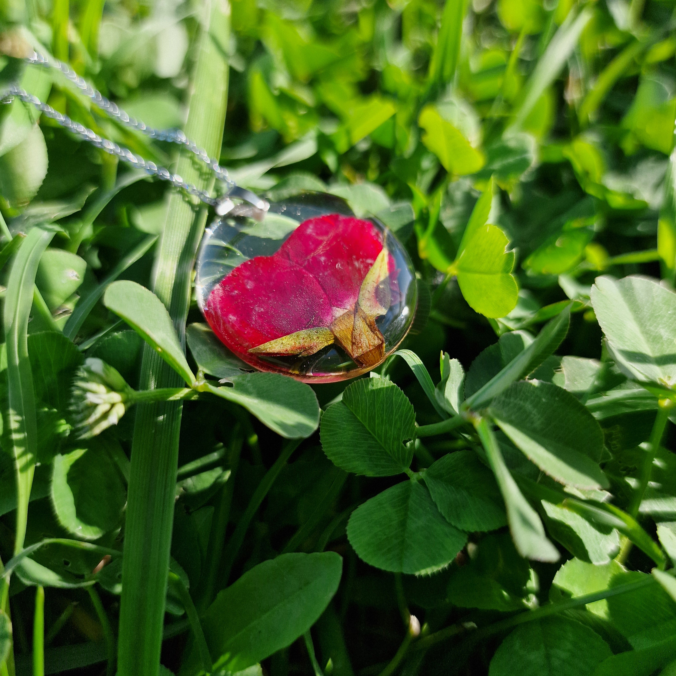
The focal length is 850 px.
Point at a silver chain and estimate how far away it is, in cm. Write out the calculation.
Position in the image: (137, 126)
Edge pixels: (26, 59), (265, 207)
Size in pixels = √((265 − 26)² + (207 − 59)²) = 281 px
Physical size ≈ 4.0 cm
Distance from the camera = focal length × physical size ÷ size in pixels = 850 × 4.0 ÷ 281 = 12.1 cm
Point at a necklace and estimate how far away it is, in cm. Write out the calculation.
Position in the image: (279, 265)
Edge pixels: (29, 62), (394, 349)
Size in pixels = √((394 − 29)² + (349 − 62)²) = 464 px
Physical size ≈ 5.8 cm
Distance from the camera = focal length × physical size ÷ size in pixels = 850 × 5.8 ÷ 464 = 10.6 cm
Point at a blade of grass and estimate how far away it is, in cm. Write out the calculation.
Position in the image: (23, 370)
Edge pixels: (17, 551), (31, 229)
Size in pixels = √((31 − 17)² + (551 − 229)²) = 322 px
Physical size ≈ 3.6 cm
Distance from the camera = focal length × physical size ÷ size in pixels = 850 × 3.6 ÷ 322 = 9.5 cm
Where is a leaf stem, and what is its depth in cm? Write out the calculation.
Position in the image: (533, 614)
Edge pixels: (413, 648), (654, 581)
Size in pixels = √((654 − 413)² + (648 − 581)²) = 250 px
Physical size ≈ 2.8 cm
Distance from the camera = focal length × physical size ÷ size in pixels = 850 × 2.8 ÷ 250 = 9.5 cm
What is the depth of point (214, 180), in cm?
12.1
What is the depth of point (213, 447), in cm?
10.5
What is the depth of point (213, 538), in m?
0.101
